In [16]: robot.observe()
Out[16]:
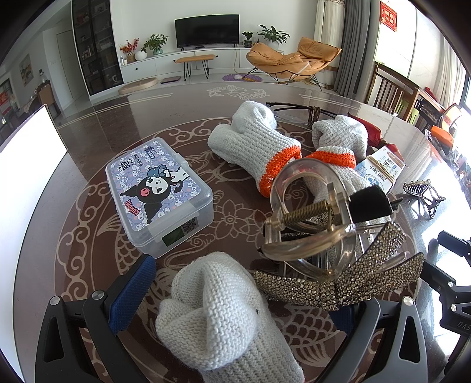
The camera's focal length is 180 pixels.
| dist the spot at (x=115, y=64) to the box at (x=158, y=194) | 285 cm |
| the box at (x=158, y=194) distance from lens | 13 cm |
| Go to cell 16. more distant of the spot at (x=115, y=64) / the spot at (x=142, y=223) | the spot at (x=115, y=64) |
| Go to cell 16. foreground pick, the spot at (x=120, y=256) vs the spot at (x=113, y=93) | the spot at (x=120, y=256) |
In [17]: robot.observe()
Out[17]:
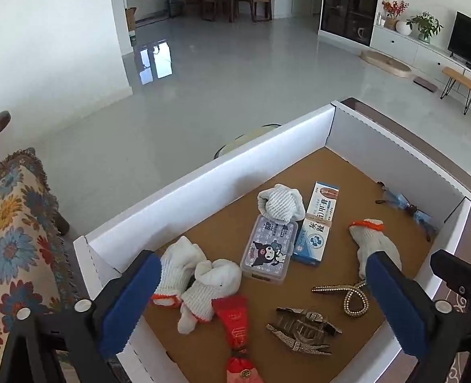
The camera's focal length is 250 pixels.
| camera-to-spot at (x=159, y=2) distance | 362 cm |
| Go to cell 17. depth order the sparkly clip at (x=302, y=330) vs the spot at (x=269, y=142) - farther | the spot at (x=269, y=142) |
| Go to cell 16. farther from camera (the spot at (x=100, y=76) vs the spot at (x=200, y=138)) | the spot at (x=100, y=76) |
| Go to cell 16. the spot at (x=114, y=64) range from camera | 170 cm |
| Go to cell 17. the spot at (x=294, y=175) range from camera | 42 cm |
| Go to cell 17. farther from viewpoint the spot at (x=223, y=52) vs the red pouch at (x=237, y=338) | the spot at (x=223, y=52) |
